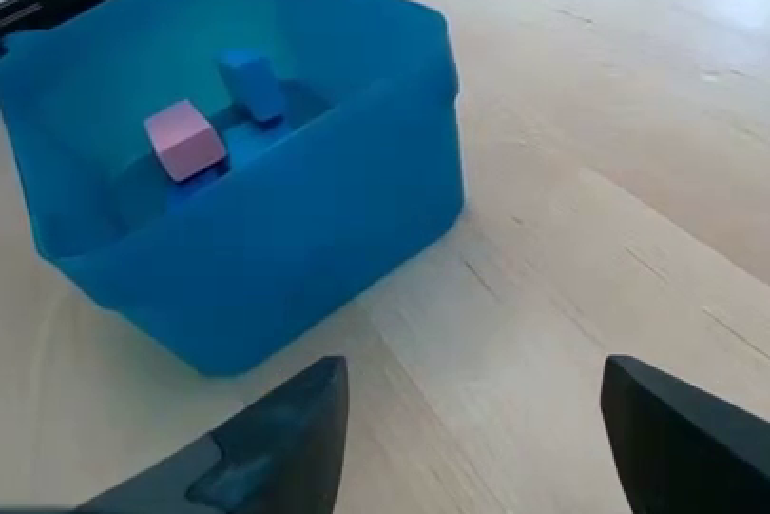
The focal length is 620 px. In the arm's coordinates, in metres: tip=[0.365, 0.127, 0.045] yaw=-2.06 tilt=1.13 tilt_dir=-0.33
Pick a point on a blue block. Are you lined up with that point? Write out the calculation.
Blue block: at (250, 82)
Spot straight below the gripper: (544, 506)
Error right in the image ≈ -0.094 m
Error up in the image ≈ 0.178 m
Image right, in the arm's axes = (cos(yaw), sin(yaw)) = (cos(-2.06), sin(-2.06)) = (-0.470, -0.883)
Image up, in the arm's axes = (-sin(yaw), cos(yaw)) = (0.883, -0.470)
Move = error right × image right + error up × image up = -0.094 × (-0.470, -0.883) + 0.178 × (0.883, -0.470) = (0.201, -0.001) m
Goal = tip + move = (0.365, 0.127) + (0.201, -0.001) = (0.566, 0.126) m
Length of the move = √(0.201² + (-0.001)²) = 0.201 m
Lined up (within 0.02 m)? 0.201 ≥ 0.02, so no
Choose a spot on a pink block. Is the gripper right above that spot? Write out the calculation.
Pink block: at (185, 138)
Spot straight below the gripper: (544, 506)
Error right in the image ≈ -0.123 m
Error up in the image ≈ 0.157 m
Image right, in the arm's axes = (cos(yaw), sin(yaw)) = (cos(-2.06), sin(-2.06)) = (-0.470, -0.883)
Image up, in the arm's axes = (-sin(yaw), cos(yaw)) = (0.883, -0.470)
Move = error right × image right + error up × image up = -0.123 × (-0.470, -0.883) + 0.157 × (0.883, -0.470) = (0.196, 0.035) m
Goal = tip + move = (0.365, 0.127) + (0.196, 0.035) = (0.561, 0.162) m
Length of the move = √(0.196² + 0.035²) = 0.199 m
Lined up (within 0.02 m)? 0.199 ≥ 0.02, so no
